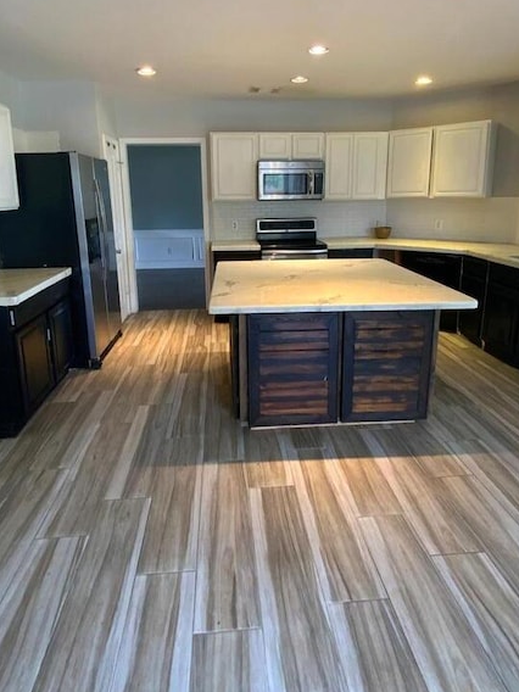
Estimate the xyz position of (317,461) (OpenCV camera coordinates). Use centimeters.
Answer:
(33, 63, 257)

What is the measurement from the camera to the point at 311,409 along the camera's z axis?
2823mm

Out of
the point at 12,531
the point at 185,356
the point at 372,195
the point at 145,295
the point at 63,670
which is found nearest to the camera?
the point at 63,670

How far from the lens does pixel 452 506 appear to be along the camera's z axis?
2.24 metres

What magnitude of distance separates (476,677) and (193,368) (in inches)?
108

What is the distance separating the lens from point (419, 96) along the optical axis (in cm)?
472

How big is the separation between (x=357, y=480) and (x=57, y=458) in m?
1.72

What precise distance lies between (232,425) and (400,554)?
4.17ft

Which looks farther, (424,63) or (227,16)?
(424,63)

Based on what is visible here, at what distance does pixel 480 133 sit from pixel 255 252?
269 centimetres

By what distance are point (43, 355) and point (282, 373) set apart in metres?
1.74

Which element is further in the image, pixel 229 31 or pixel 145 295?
pixel 145 295

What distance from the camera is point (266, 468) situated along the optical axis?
2504mm

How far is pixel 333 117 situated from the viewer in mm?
4941

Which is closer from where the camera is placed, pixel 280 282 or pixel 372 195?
pixel 280 282

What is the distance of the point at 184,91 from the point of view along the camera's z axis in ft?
14.1

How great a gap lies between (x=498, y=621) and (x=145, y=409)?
2260 mm

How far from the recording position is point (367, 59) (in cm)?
321

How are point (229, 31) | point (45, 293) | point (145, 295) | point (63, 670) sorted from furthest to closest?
point (145, 295) → point (45, 293) → point (229, 31) → point (63, 670)

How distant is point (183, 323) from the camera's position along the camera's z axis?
16.9ft

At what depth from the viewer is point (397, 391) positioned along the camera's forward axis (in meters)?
2.83

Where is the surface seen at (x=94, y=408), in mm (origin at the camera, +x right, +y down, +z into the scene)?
(-1203, 423, 3152)

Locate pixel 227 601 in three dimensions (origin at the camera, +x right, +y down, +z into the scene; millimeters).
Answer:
(-126, 931, 1762)
